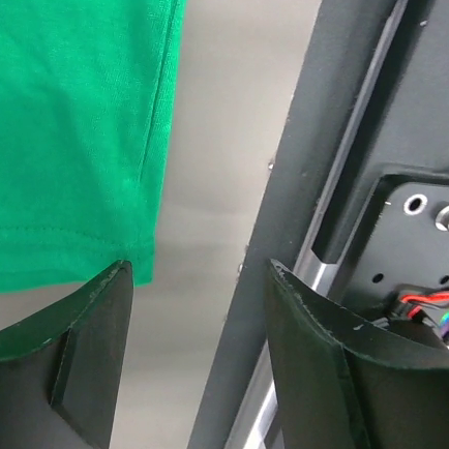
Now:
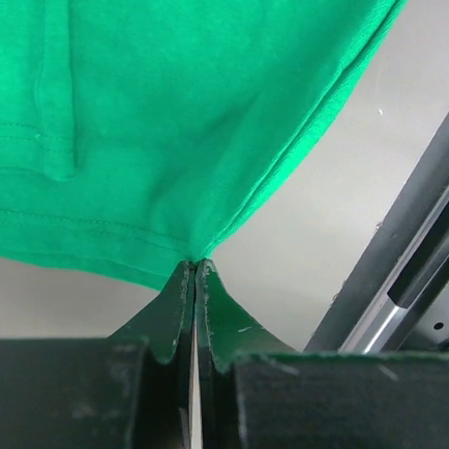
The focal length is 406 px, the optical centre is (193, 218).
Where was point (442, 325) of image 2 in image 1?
[382, 276]
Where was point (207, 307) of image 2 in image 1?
on the gripper
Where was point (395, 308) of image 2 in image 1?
[322, 266]
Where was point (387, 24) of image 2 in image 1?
out of view
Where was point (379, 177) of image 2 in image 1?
[254, 95]
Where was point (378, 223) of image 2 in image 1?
[270, 162]
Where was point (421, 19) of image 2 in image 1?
out of view
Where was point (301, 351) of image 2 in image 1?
on the gripper
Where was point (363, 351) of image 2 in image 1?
on the gripper
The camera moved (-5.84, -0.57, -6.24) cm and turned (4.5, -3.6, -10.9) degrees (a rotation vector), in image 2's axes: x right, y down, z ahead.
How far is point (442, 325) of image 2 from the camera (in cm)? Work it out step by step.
Same point in image 1: (382, 276)
Lens distortion: small
Without the rotation = (382, 276) rotated by (-4.5, 3.6, 10.9) degrees = (399, 350)
Disparity in x = 399 - 442 = -43 px
Pixels from centre = 399 - 193 = 206 px
Depth = (focal length * move right - pixels from centre * move ahead) / disparity = (406 * (-5.84) - 206 * (-6.24)) / (-43) = (-2371.04 - (-1285.44)) / (-43) = -1085.6 / (-43) = 25.2 cm
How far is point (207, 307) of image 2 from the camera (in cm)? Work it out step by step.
Same point in image 1: it moves with the camera, so can't triangulate
Depth: about 9.7 cm
